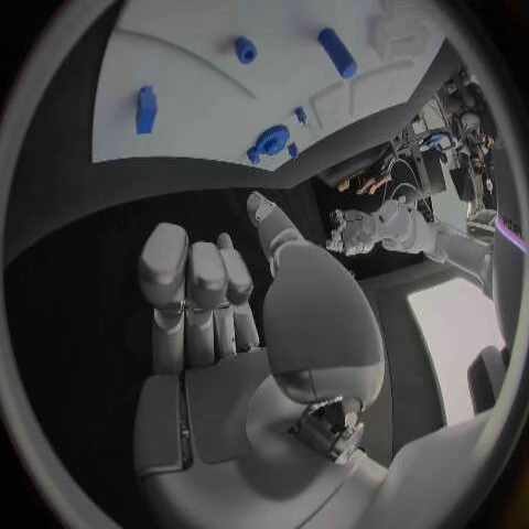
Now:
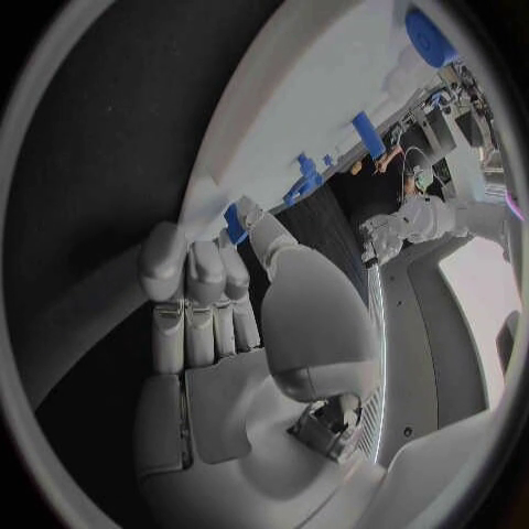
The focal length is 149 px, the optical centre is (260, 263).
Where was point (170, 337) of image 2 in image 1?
moved
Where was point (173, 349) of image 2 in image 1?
moved
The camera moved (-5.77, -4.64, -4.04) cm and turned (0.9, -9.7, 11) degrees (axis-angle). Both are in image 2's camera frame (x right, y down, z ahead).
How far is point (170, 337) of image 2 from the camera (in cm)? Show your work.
In image 1: it moved, so can't triangulate
Estimated depth ≈ 7.3 cm
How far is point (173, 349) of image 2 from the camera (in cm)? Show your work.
In image 1: it moved, so can't triangulate
Estimated depth ≈ 7.4 cm
